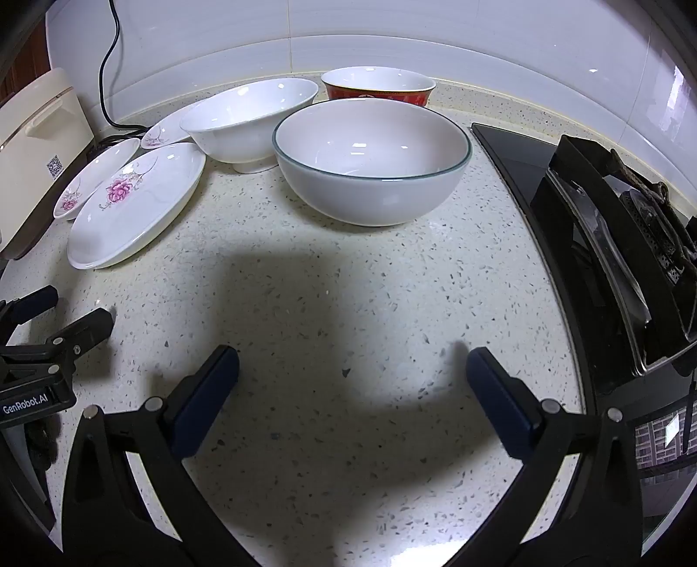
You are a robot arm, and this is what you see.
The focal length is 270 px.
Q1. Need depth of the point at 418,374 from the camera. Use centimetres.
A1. It's 10 centimetres away.

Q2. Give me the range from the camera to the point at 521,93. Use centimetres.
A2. About 24 centimetres.

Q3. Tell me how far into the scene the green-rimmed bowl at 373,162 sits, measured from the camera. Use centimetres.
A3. About 17 centimetres.

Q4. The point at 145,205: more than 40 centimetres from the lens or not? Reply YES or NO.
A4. NO.

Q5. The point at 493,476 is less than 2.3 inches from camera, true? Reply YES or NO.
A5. NO.

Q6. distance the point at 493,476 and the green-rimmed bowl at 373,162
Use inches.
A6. Close to 7 inches.

